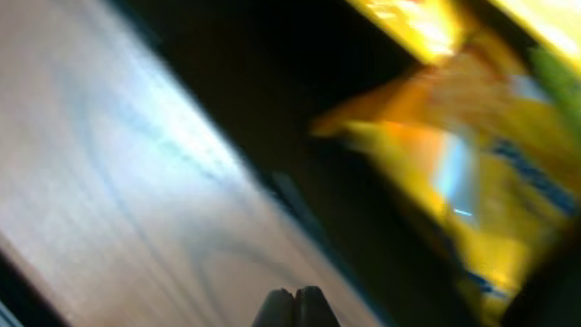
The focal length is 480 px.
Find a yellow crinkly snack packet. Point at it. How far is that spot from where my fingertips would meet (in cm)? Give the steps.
Where the fingertips would meet: pixel (286, 323), depth ≈ 9.5 cm
Yellow crinkly snack packet: pixel (459, 131), depth ≈ 12.0 cm
Forward = object depth − fingertip depth = 12.0 − 9.5 = 2.5 cm
Right of the fingertips ≈ 4.4 cm
Down from the fingertips ≈ -3.9 cm
Straight-line distance = √(forward² + right² + down²) = √(2.5² + 4.4² + (-3.9)²) = 6.4 cm
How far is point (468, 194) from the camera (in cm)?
11.9
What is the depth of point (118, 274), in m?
0.28
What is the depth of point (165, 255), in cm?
25.7
